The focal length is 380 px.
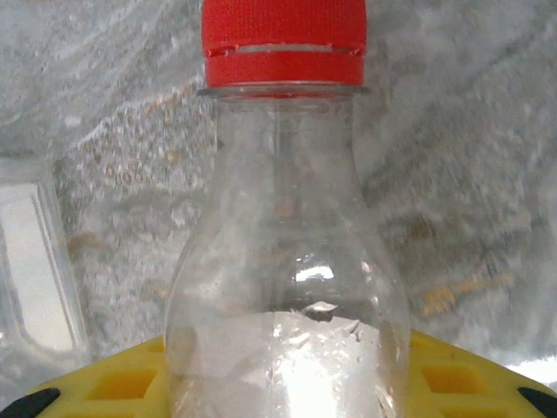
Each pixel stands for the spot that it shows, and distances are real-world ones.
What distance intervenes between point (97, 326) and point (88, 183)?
0.062 meters

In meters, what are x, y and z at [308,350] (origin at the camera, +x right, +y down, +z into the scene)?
(0.005, 0.023, 0.060)

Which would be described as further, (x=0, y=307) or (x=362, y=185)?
(x=0, y=307)

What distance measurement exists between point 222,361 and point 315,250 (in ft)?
0.079

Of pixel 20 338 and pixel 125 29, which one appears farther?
pixel 20 338

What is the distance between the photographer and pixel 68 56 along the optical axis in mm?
127

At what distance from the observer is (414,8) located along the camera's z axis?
0.090 m

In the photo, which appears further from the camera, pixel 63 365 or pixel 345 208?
pixel 63 365

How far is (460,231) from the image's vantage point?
0.100 meters

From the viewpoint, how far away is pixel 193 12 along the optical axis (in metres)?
0.109

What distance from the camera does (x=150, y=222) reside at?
134 mm

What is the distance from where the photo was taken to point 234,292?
0.064 metres

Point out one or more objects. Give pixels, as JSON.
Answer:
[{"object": "clear plastic bottle", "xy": [287, 264]}]

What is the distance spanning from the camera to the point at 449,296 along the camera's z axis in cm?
10.6

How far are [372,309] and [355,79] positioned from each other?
0.042m

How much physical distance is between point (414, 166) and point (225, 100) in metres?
0.056

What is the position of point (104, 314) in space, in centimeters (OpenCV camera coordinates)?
(-7.2, 4.4, 15.5)

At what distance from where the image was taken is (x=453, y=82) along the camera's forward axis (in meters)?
0.092
